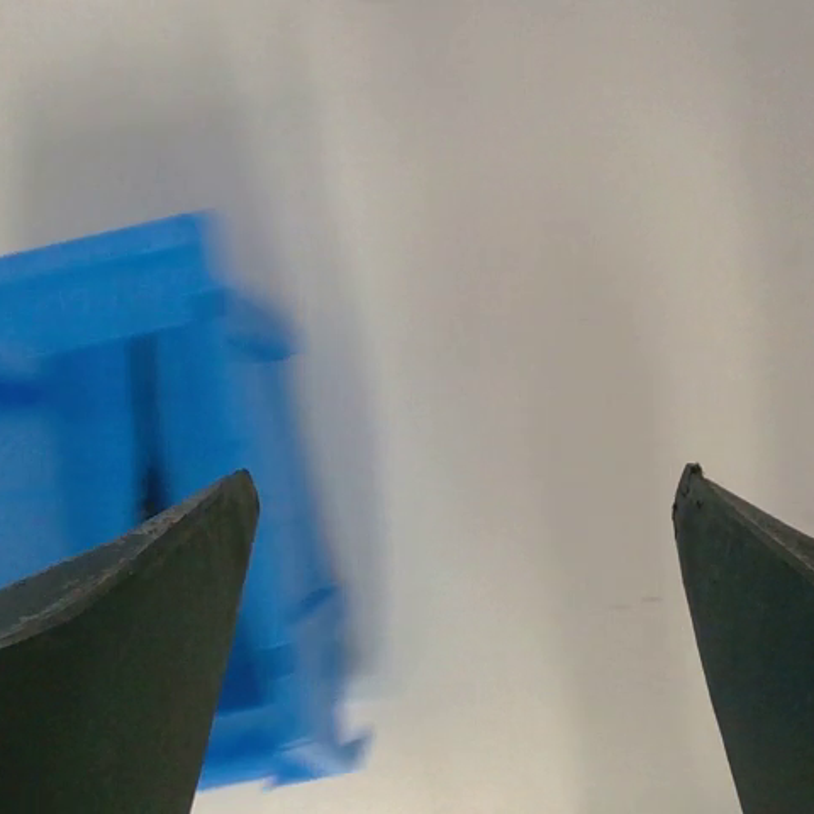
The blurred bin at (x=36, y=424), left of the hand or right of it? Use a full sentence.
The side of the gripper that the blurred bin at (x=36, y=424) is on is the left.
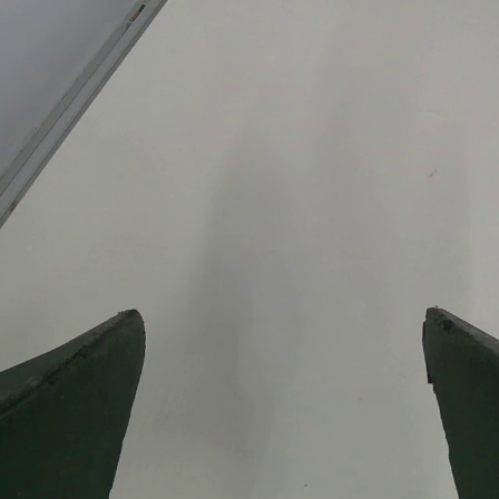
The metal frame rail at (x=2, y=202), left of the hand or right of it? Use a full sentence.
The side of the gripper that the metal frame rail at (x=2, y=202) is on is the left.
